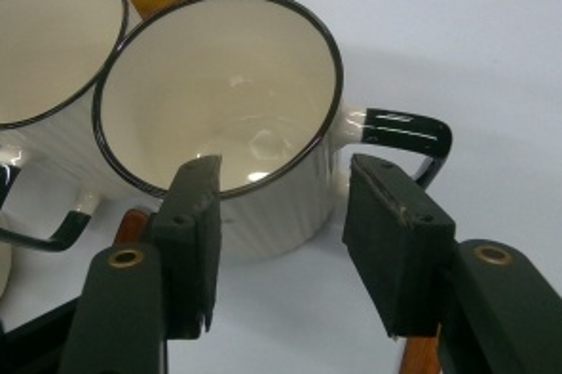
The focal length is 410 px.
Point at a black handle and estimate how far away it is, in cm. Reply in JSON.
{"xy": [412, 133], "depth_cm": 13.5}
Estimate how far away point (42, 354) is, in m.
0.065
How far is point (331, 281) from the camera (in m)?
0.200
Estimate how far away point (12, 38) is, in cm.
20.5
